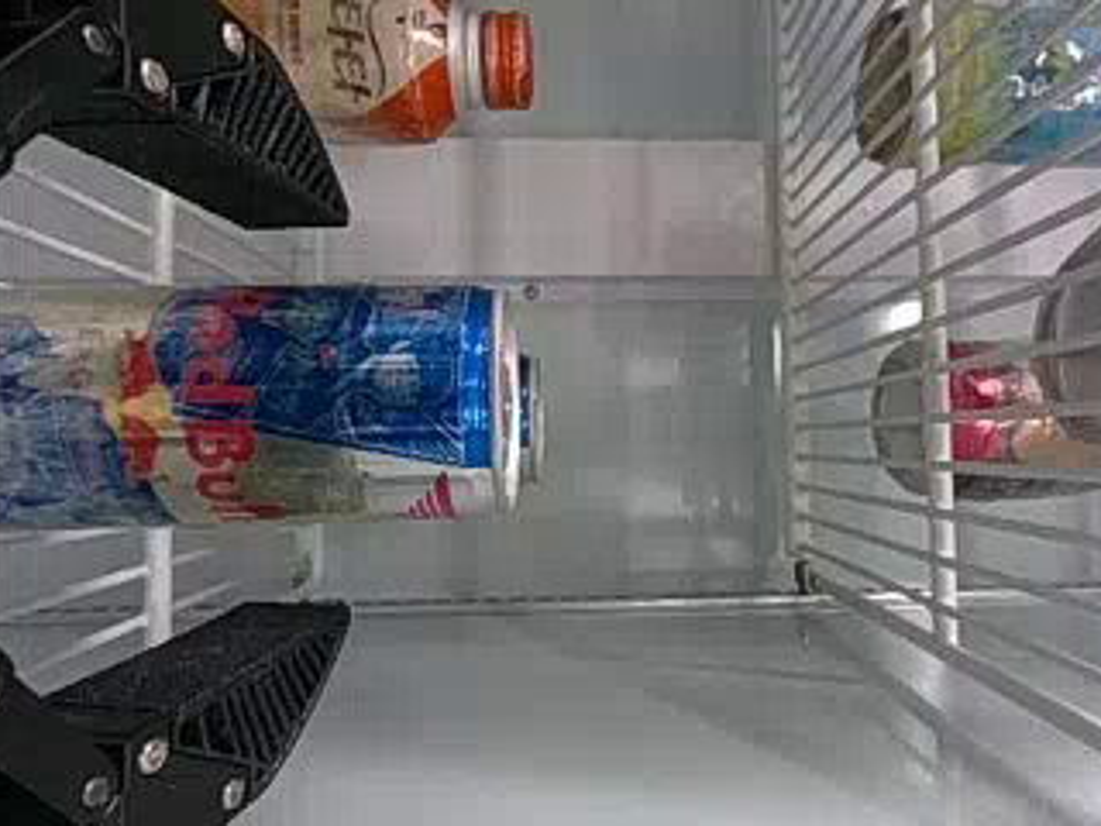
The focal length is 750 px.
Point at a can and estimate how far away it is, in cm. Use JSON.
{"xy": [218, 404], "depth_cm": 14.4}
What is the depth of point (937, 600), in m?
0.266
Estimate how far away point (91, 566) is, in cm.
40.4
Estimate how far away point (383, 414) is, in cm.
14.7
